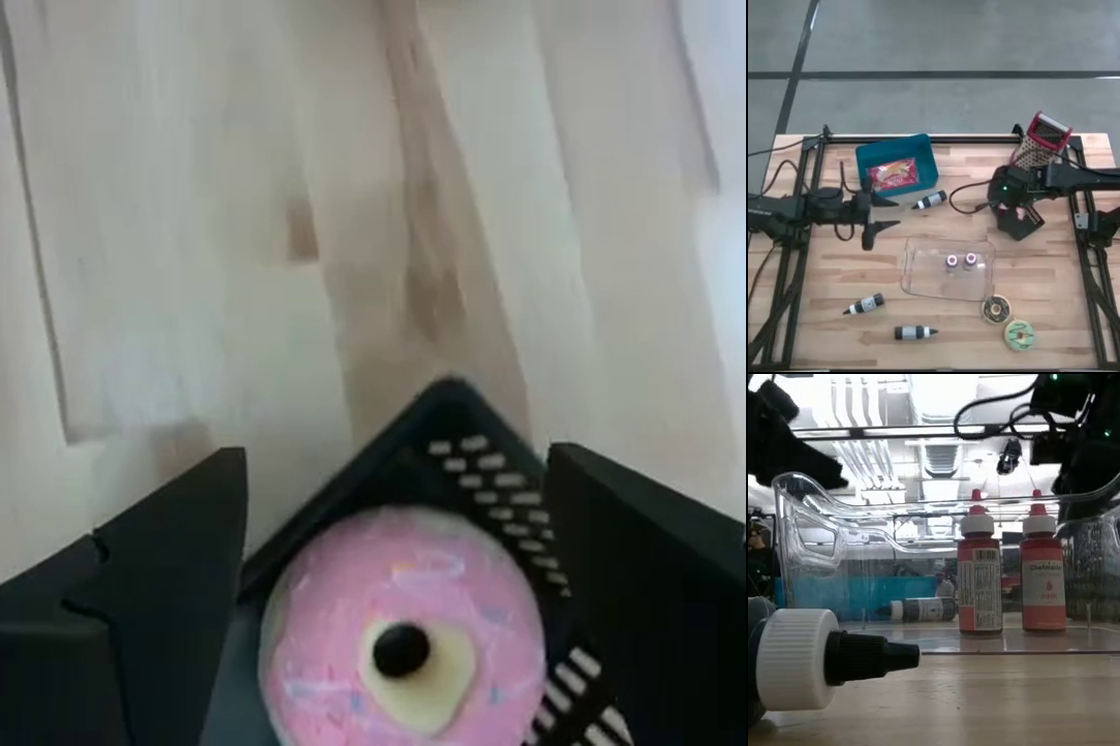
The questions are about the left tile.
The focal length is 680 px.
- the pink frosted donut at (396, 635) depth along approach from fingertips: 0.06 m
